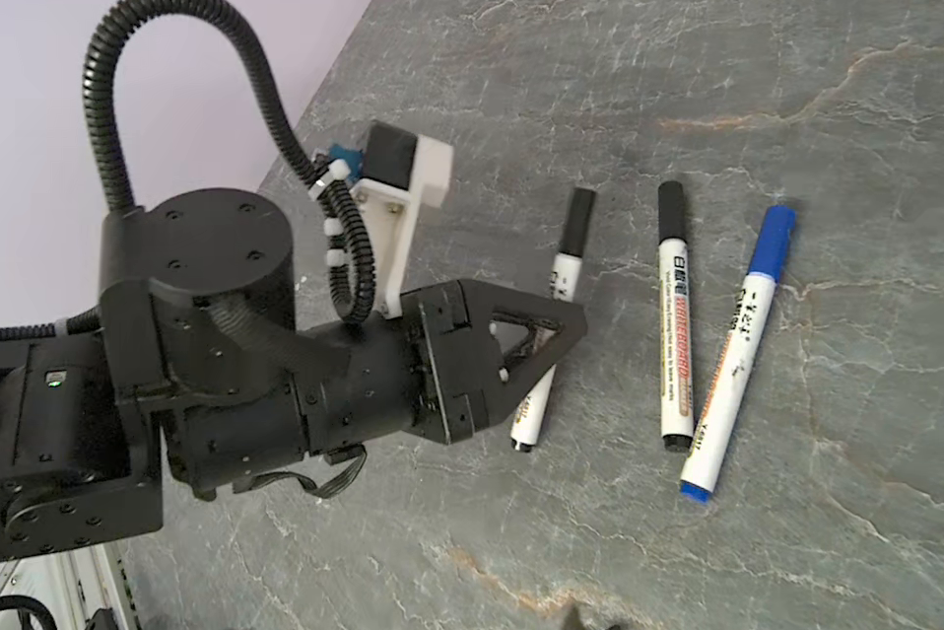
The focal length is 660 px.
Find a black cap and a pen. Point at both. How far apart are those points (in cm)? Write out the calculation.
Black cap: pixel (672, 215), depth ≈ 36.0 cm
Pen: pixel (777, 227), depth ≈ 32.0 cm
Gap in the image plane ≈ 3.6 cm
Depth gap = 36.0 − 32.0 = 4.0 cm
Straight-line distance = √(gap in the image plane² + depth gap²) = √(3.6² + 4.0²) = 5.4 cm
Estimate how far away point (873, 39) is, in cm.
33.5
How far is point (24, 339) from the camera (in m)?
0.26
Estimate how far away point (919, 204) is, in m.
0.29
